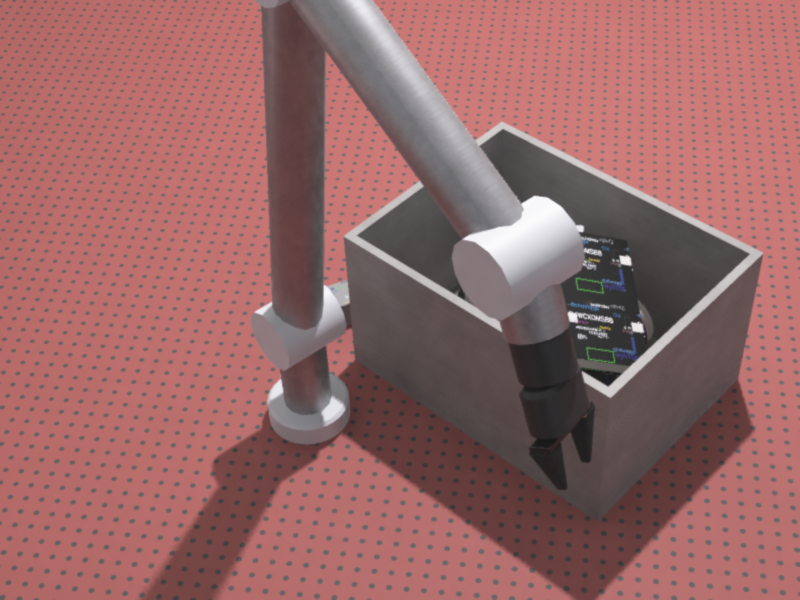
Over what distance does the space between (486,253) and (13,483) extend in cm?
81.1

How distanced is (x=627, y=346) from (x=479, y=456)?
23.1 centimetres

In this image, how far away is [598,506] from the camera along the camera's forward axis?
1.57 metres

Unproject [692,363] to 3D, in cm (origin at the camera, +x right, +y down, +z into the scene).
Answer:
(34.3, 7.4, 157.7)

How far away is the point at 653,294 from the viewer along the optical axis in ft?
5.73

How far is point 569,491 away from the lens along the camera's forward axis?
159.3cm

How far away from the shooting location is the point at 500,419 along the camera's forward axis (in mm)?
1613

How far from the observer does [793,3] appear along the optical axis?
2360 millimetres

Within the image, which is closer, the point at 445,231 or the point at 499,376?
the point at 499,376

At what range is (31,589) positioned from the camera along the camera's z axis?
1550 mm

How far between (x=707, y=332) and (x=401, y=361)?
384 millimetres

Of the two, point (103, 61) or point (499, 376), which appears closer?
point (499, 376)

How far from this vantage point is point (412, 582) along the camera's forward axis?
5.039 ft

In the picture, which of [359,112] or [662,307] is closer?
[662,307]

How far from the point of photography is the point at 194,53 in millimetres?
2323

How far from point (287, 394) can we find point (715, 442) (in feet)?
1.75

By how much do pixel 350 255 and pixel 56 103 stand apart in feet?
2.70

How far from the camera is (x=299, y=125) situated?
4.324 feet

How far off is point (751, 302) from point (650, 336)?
15.4 cm

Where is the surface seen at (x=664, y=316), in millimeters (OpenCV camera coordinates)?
(345, 22, 1754)

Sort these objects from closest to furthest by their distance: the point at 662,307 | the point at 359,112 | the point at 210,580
the point at 210,580 → the point at 662,307 → the point at 359,112

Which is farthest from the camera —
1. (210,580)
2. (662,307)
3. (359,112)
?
(359,112)

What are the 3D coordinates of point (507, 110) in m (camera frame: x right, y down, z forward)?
(0.173, -0.306, 2.170)
